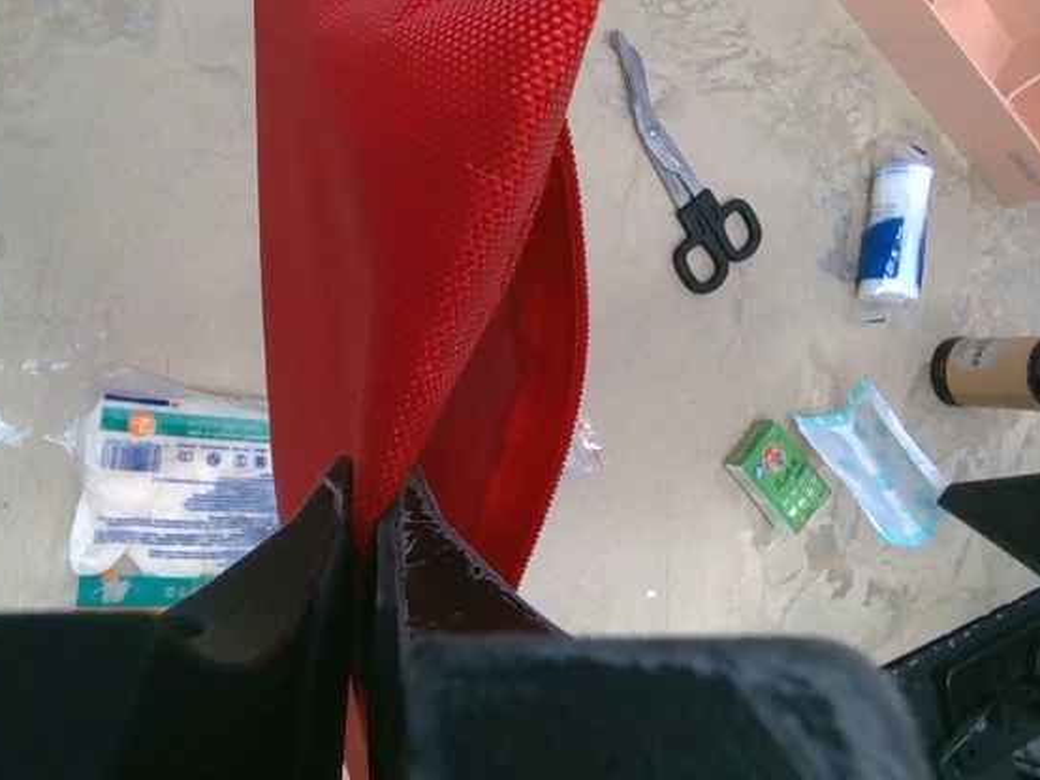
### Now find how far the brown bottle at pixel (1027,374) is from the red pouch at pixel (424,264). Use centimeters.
Approx. 48.8 centimetres

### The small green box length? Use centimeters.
Approx. 5.8 centimetres

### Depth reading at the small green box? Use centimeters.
Approx. 43.4 centimetres

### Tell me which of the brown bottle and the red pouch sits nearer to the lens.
The red pouch

